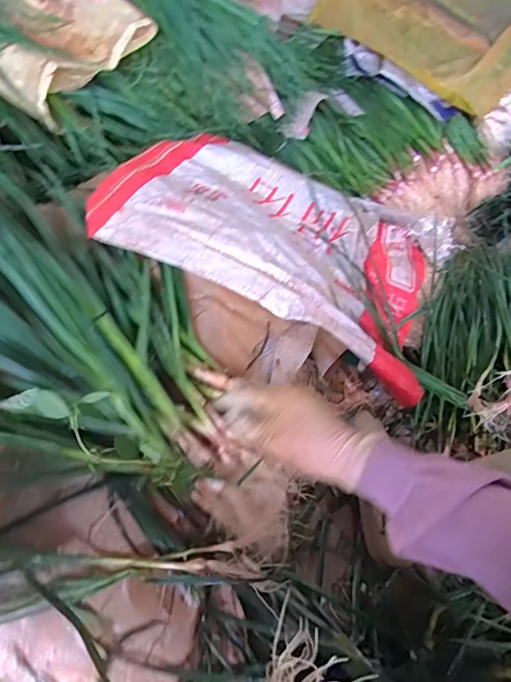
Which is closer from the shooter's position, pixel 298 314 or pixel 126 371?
pixel 126 371

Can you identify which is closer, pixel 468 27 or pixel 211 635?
pixel 211 635

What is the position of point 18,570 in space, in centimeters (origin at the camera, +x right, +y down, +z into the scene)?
(-25.5, 24.7, 51.8)

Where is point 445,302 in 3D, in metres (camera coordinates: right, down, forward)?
(0.365, -0.074, 0.923)

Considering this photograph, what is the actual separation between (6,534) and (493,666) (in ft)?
2.029

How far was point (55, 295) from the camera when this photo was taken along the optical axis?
56.9 centimetres

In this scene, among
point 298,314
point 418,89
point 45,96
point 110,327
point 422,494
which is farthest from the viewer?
point 418,89

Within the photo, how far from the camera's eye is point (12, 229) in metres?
0.629

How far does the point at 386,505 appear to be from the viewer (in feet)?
1.297

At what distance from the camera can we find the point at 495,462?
55.7 cm

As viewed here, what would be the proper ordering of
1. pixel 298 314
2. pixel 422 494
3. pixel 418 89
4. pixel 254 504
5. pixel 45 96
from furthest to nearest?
1. pixel 418 89
2. pixel 45 96
3. pixel 298 314
4. pixel 254 504
5. pixel 422 494

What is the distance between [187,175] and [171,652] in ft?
2.273

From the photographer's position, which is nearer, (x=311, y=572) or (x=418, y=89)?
(x=311, y=572)

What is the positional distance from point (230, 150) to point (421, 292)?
0.454m

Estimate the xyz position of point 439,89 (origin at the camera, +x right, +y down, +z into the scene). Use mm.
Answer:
(425, -581, 1112)

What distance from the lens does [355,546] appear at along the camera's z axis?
72.0 centimetres

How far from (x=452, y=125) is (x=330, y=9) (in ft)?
1.523

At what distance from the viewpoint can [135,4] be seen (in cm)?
107.6

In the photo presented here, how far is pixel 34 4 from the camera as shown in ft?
3.707

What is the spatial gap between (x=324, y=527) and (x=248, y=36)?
3.492 feet

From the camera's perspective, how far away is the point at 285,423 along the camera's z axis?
0.418m

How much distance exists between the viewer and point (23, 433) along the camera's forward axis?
1.623 feet

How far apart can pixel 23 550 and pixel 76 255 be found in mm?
358
